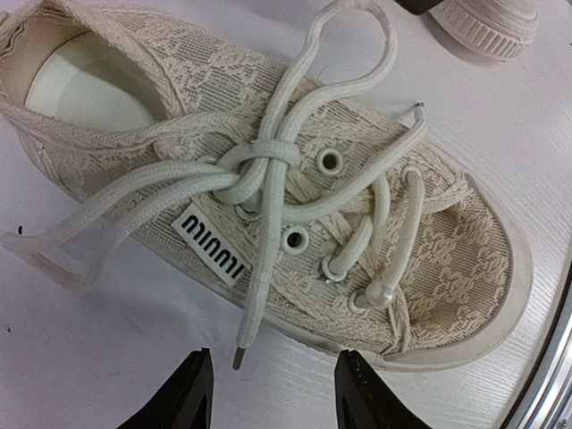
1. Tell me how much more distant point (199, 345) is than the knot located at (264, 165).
2.2 inches
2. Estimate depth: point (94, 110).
3.8 inches
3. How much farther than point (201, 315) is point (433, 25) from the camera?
1.1 inches
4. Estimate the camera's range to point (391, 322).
3.7 inches
